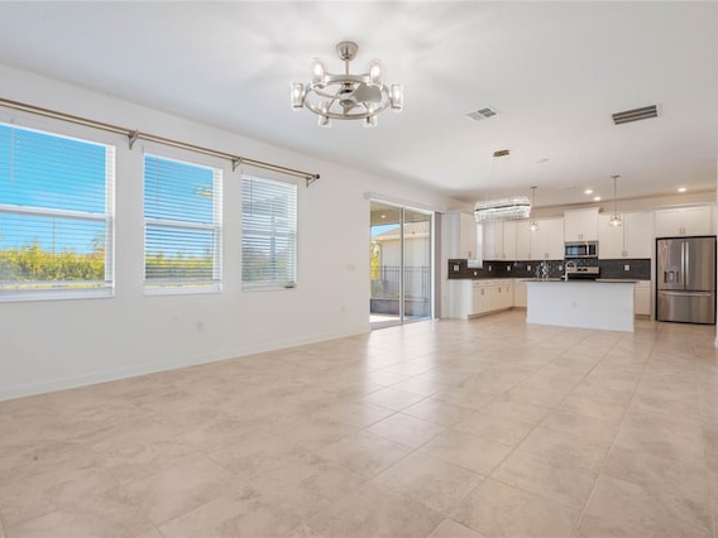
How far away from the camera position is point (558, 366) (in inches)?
173

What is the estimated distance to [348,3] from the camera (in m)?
2.45

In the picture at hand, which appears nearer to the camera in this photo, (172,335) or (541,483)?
(541,483)

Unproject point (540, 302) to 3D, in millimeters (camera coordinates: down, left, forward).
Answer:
(680, -3692, 7825)

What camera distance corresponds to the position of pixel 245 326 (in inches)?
198

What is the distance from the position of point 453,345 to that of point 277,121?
3867mm

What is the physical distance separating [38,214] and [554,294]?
8.03 m

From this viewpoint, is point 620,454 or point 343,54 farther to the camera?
point 343,54

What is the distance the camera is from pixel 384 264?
7.94m

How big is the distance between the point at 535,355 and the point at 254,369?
3.50 metres

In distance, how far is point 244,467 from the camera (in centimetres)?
217

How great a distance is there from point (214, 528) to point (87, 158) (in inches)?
144

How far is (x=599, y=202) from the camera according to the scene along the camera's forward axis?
945cm

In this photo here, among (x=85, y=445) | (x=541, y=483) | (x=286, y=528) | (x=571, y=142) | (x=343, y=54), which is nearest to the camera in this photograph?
(x=286, y=528)

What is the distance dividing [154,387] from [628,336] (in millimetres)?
6976

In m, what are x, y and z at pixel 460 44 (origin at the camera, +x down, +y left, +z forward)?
(-1.69, -0.77, 2.90)

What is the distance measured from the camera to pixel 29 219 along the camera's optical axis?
345 centimetres

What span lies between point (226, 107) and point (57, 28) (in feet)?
5.04

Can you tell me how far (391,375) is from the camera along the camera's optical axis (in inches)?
159

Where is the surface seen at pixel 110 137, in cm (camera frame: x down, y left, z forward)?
(-134, 251, 389)

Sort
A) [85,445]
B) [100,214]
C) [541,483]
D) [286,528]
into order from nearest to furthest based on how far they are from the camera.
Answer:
[286,528] → [541,483] → [85,445] → [100,214]

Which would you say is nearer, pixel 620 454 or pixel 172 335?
pixel 620 454

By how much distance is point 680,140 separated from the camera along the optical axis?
197 inches
